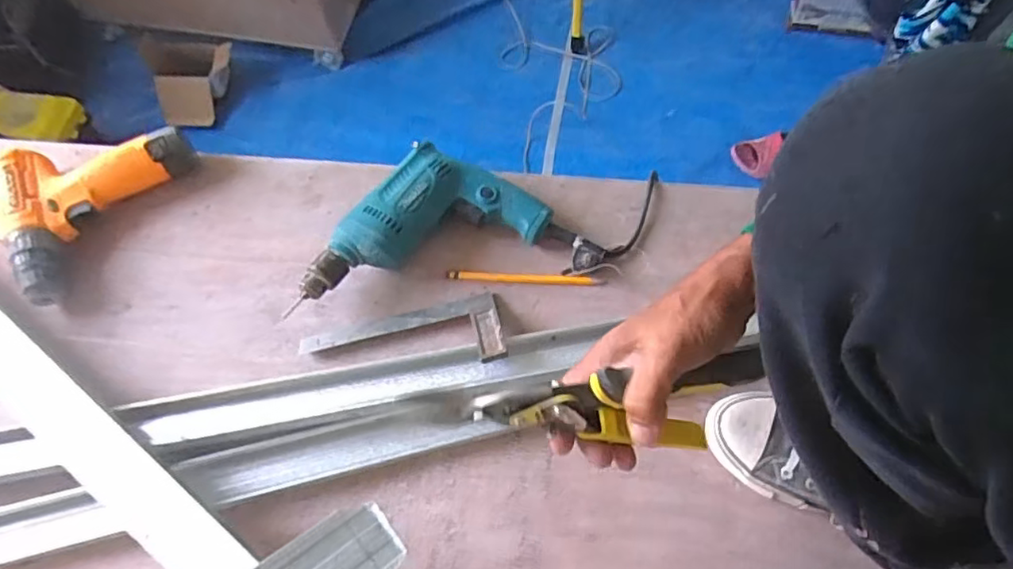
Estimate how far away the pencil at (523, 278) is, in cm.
68.0
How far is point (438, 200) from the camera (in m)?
0.649
